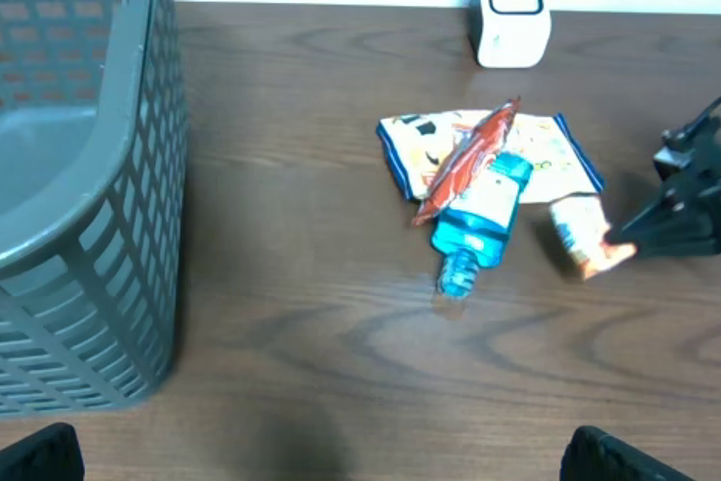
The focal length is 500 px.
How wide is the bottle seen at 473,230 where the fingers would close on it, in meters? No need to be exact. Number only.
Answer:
0.06
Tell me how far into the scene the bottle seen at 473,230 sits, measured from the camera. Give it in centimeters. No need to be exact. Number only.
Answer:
47
